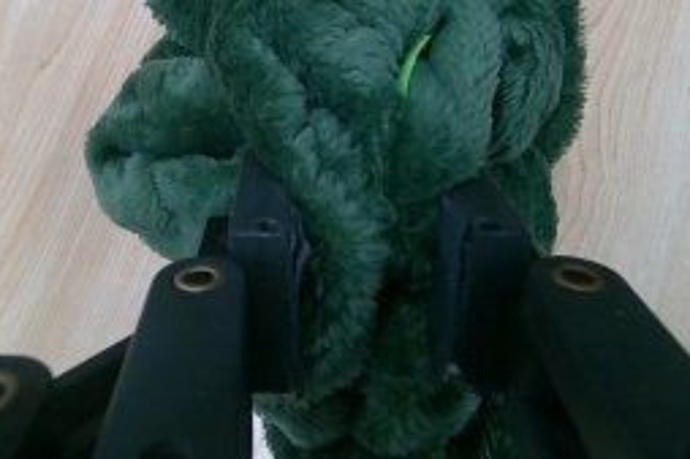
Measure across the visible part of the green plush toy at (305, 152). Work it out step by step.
Real size ≈ 11.1 cm
Endpoints: (88, 152), (560, 152)
Size in the image = 560 − 88 = 472 px
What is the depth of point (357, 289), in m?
0.085
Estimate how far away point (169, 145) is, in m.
0.115
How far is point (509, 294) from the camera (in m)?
0.077
